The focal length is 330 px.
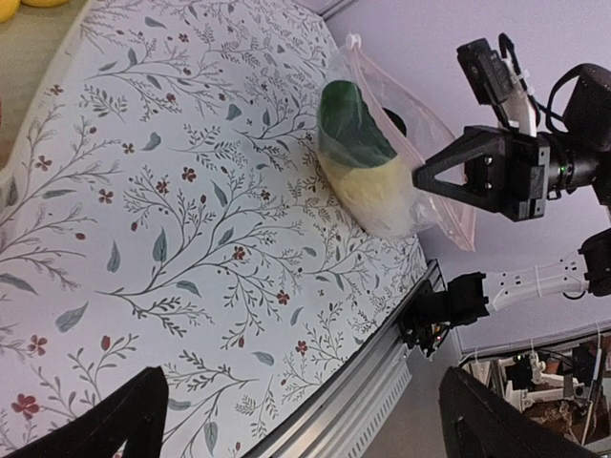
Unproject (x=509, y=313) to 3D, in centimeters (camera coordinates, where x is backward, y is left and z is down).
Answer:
(-68.9, -52.3, 22.4)

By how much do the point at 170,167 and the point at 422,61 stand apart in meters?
0.667

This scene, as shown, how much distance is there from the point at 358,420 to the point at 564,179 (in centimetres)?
38.3

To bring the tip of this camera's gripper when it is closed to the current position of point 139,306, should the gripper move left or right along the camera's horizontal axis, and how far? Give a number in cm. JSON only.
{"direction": "left", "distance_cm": 13.2}

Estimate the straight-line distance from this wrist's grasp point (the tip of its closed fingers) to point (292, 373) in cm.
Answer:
26.6

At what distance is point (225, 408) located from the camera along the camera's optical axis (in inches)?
10.27

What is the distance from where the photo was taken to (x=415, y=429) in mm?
494

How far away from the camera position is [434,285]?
73.3 cm

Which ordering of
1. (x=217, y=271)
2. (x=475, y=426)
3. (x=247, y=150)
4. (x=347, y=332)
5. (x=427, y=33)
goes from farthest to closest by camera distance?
(x=427, y=33) > (x=347, y=332) > (x=247, y=150) > (x=217, y=271) > (x=475, y=426)

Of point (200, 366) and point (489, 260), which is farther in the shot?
point (489, 260)

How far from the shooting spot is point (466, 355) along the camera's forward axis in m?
0.760

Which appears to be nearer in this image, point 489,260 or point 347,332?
point 347,332

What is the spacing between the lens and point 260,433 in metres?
0.277

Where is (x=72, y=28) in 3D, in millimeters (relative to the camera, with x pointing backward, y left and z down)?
(-235, 238, -203)

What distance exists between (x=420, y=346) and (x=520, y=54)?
67.1 cm

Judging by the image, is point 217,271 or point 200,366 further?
point 217,271

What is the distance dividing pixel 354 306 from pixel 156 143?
0.340 m

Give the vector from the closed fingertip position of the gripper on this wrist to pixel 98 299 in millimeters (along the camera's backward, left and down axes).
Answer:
(-119, 157, 5)

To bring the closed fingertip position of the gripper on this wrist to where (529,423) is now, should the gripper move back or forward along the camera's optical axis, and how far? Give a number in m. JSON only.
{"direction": "back", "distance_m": 0.039}

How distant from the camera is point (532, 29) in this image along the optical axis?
20.14 inches

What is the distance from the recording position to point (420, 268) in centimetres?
69.2

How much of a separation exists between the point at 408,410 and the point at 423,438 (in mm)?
99

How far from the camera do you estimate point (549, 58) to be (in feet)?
1.664

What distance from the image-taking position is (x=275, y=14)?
56.1cm

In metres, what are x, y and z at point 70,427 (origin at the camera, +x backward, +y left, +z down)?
(-0.053, 0.055, 0.048)

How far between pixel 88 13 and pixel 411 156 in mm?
372

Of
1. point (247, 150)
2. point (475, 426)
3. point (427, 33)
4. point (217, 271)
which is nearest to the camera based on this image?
point (475, 426)
